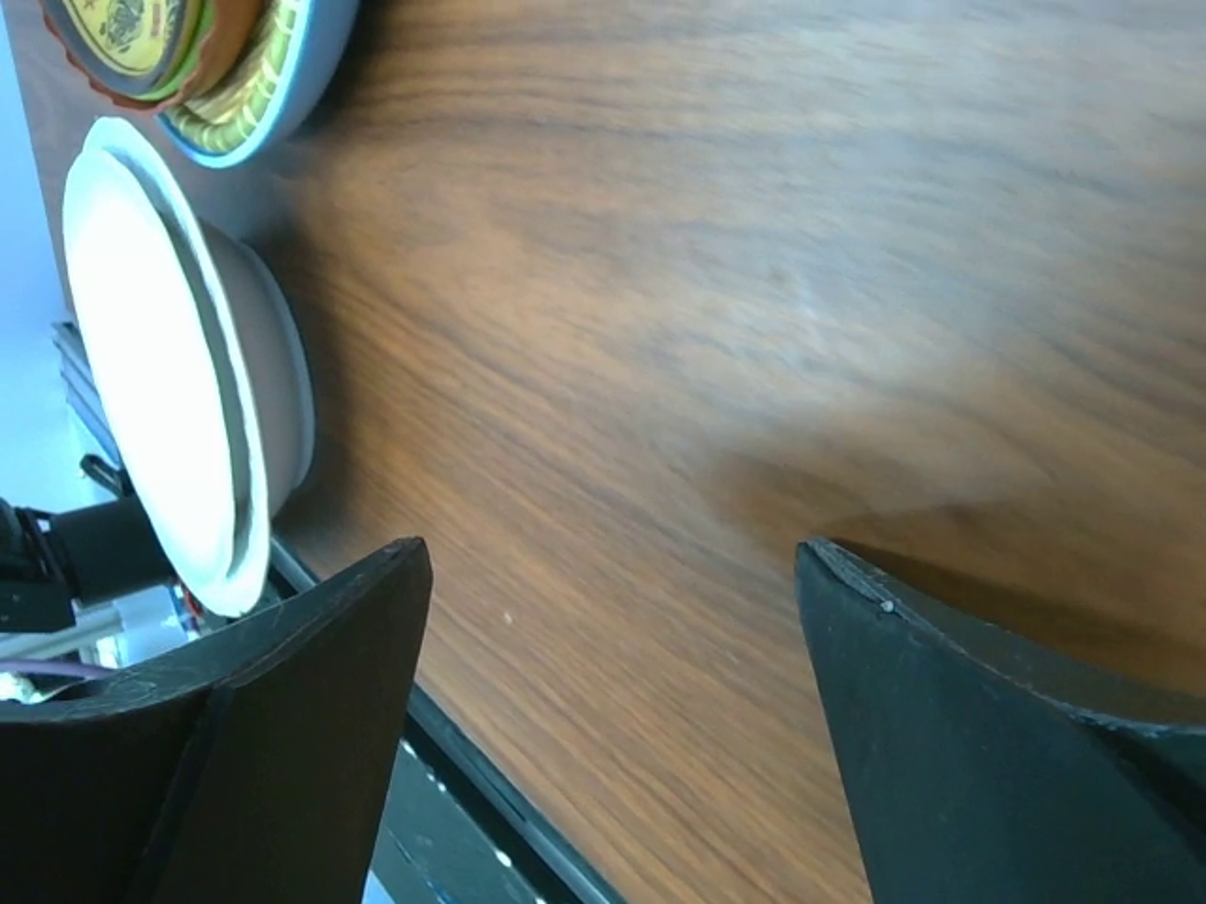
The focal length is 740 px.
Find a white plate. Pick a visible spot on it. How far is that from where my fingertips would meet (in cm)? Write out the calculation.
Where the fingertips would meet: at (610, 553), depth ~ 14.9 cm
White plate: at (172, 358), depth ~ 29.6 cm
Forward = object depth - fingertip depth = 29.6 - 14.9 = 14.7 cm
Right of the fingertips ~ -17.8 cm
Down from the fingertips ~ -6.0 cm
Straight-line distance = sqrt(forward**2 + right**2 + down**2) = sqrt(14.7**2 + (-17.8)**2 + (-6.0)**2) = 23.9 cm
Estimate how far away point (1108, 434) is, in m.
0.109
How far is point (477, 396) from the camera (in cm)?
22.1
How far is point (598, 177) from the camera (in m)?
0.166
